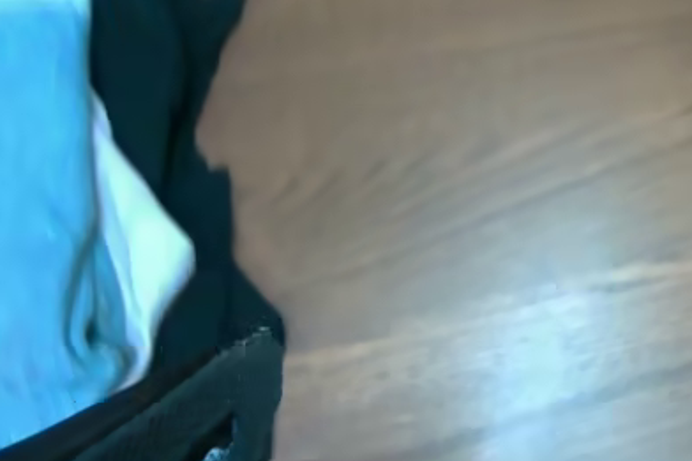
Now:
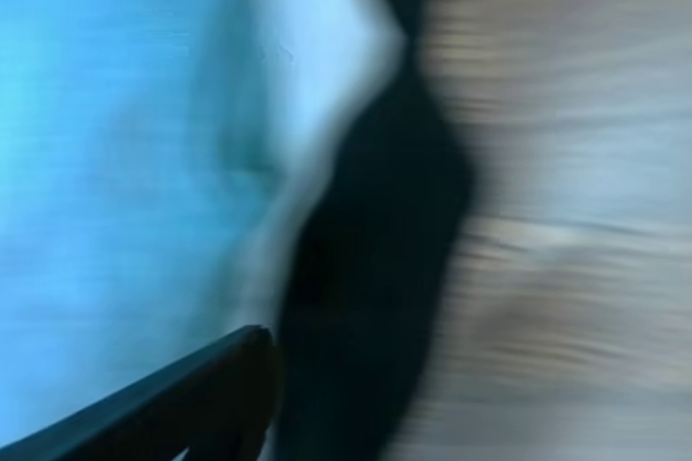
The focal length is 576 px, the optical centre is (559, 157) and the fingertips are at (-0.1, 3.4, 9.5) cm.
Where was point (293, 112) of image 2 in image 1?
[130, 309]
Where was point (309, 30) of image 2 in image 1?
[137, 255]
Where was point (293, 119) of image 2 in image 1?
[130, 314]
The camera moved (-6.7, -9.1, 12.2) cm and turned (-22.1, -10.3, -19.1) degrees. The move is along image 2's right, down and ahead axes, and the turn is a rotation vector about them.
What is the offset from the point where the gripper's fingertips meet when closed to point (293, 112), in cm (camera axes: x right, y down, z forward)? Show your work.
In image 1: (130, 309)
Lens distortion: small
Without the rotation = (130, 309) rotated by (22.1, 10.3, 19.1) degrees = (279, -37)
Shift in y = -37 − 112 = -149 px
Pixels from centre = -37 − 157 = -194 px
Depth = (focal length × move down − pixels from centre × move ahead) ÷ shift = (576 × (-9.1) − (-194) × 12.2) ÷ (-149) = (-5241.6 − (-2366.8)) ÷ (-149) = -2874.8 ÷ (-149) = 19.3 cm
Right of the camera = (x − centre x) × depth ÷ focal length = (293 − 559) × 19.3 ÷ 576 = -8.9 cm
Down from the camera = (y − centre y) × depth ÷ focal length = (112 − 157) × 19.3 ÷ 576 = -1.5 cm
Offset = (right, down, depth) − fingertips = (-8.9, -1.5, 19.3) − (-0.1, 3.4, 9.5) = (-8.8, -4.9, 9.8) cm
Between the fingers? no
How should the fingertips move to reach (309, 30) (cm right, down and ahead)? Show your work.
In image 1: (137, 255)
Lens distortion: small
Without the rotation = (137, 255) rotated by (22.1, 10.3, 19.1) degrees = (289, -86)
Shift in y = -86 − 30 = -116 px
Pixels from centre = -86 − 157 = -243 px
Depth = (focal length × move down − pixels from centre × move ahead) ÷ shift = (576 × (-9.1) − (-243) × 12.2) ÷ (-116) = (-5241.6 − (-2964.6)) ÷ (-116) = -2277 ÷ (-116) = 19.6 cm
Right of the camera = (x − centre x) × depth ÷ focal length = (309 − 559) × 19.6 ÷ 576 = -8.5 cm
Down from the camera = (y − centre y) × depth ÷ focal length = (30 − 157) × 19.6 ÷ 576 = -4.3 cm
Offset = (right, down, depth) − fingertips = (-8.5, -4.3, 19.6) − (-0.1, 3.4, 9.5) = (-8.4, -7.7, 10.1) cm
Between the fingers? no
